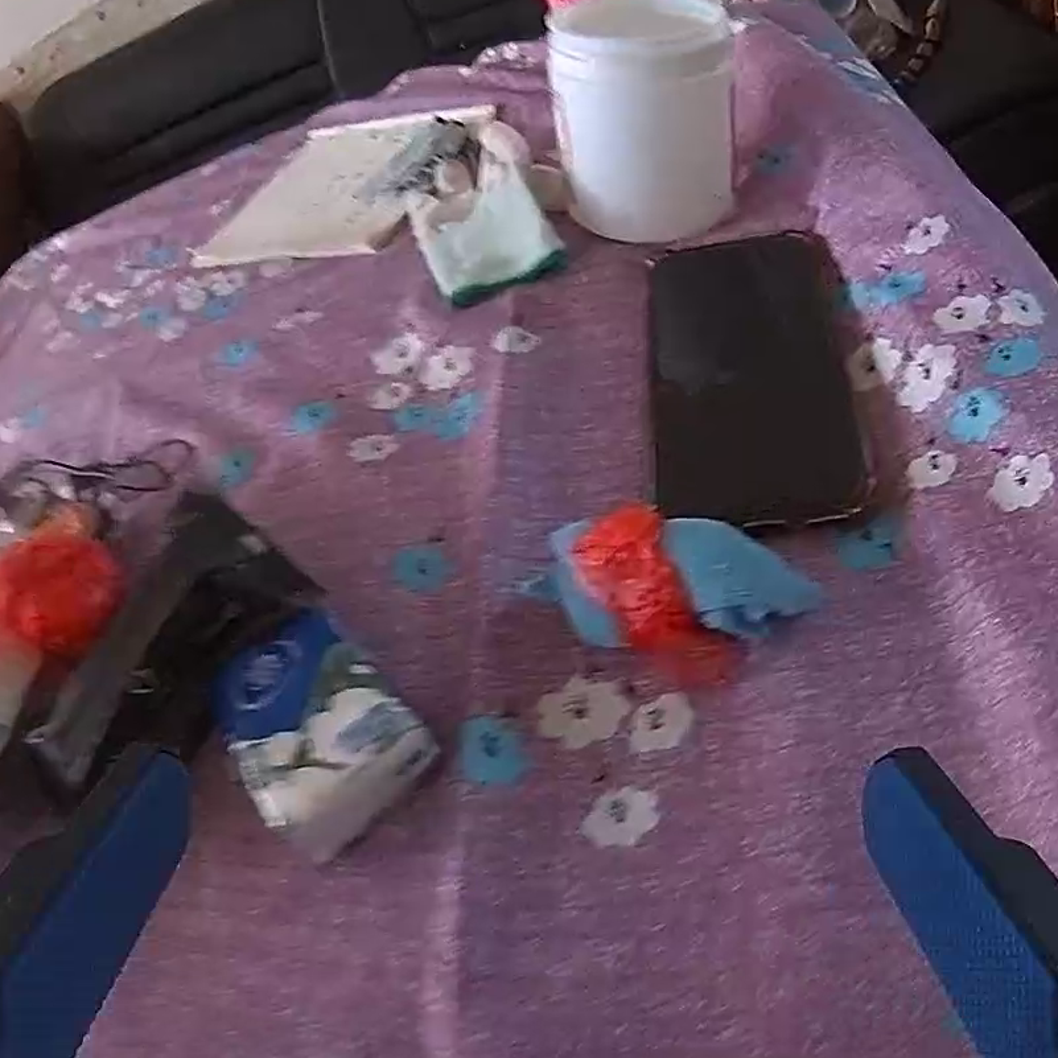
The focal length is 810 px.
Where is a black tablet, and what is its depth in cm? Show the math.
Pixel: (750, 381)
Edges: (649, 395), (849, 373)
Size in pixels = sqrt((849 - 649)^2 + (395 - 373)^2) = 201 px
True size: about 7.5 cm
Depth = focal length * true size / size in pixels = 810 * 7.5 / 201 = 30.2 cm
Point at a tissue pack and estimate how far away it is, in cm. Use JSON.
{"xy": [326, 739], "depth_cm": 22.6}
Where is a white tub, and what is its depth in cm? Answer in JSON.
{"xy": [646, 118], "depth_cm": 31.8}
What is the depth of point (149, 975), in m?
0.215
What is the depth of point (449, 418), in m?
0.338
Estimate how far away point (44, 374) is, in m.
0.542
